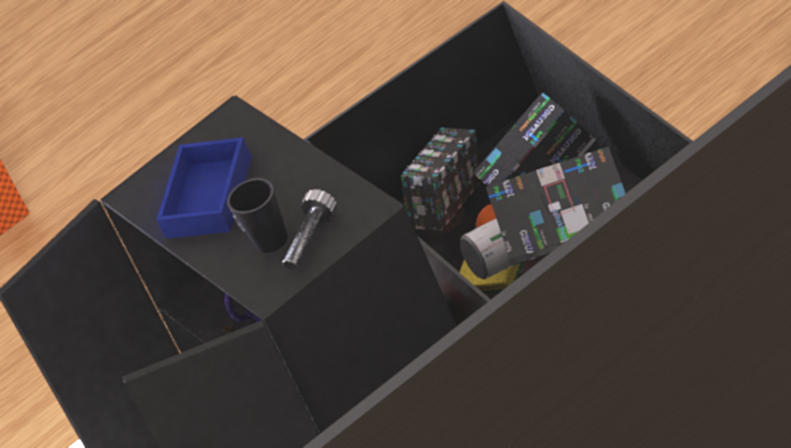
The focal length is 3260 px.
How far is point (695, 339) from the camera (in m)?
4.405
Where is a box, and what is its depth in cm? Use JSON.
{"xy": [535, 143], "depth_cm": 500.4}
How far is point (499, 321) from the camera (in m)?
4.170
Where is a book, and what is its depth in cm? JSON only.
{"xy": [553, 203], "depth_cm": 487.6}
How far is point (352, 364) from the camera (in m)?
4.606
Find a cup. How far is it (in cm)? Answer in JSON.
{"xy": [258, 214], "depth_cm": 450.2}
